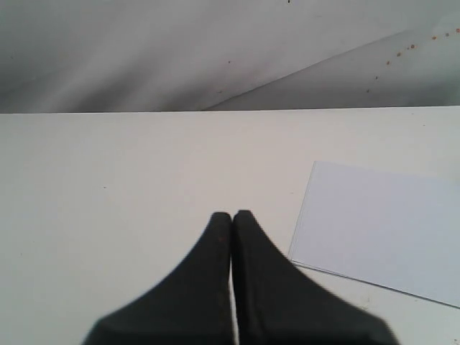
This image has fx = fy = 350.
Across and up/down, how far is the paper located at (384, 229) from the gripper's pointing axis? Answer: Move the gripper 180 mm to the right and 155 mm down.
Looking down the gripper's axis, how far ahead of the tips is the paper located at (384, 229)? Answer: Looks like 261 mm.
